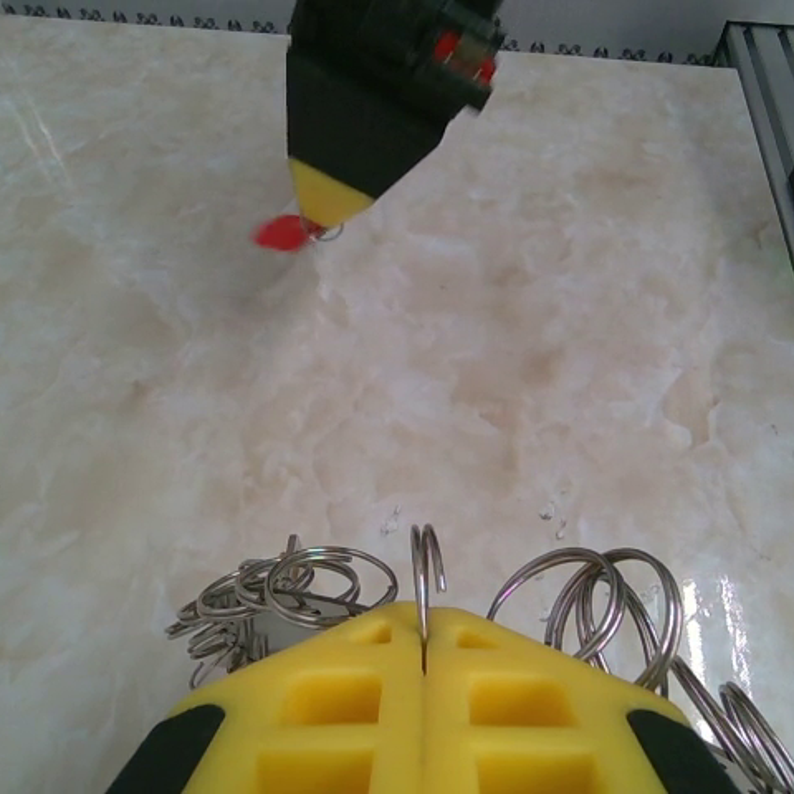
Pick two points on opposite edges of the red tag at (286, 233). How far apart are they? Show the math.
Actual span ≈ 4.1 cm
Edges: (253, 233), (316, 233)
Apparent span = 316 − 253 = 63 px
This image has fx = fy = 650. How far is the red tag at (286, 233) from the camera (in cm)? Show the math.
Distance = focal length × actual span / apparent span = 650 × 4.1 / 63 = 42.3 cm
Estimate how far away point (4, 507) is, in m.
0.300
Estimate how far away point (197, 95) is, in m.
0.503
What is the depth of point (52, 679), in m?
0.257
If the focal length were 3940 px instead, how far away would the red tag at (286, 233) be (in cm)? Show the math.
Distance = focal length × actual span / apparent span = 3940 × 4.1 / 63 = 256.4 cm
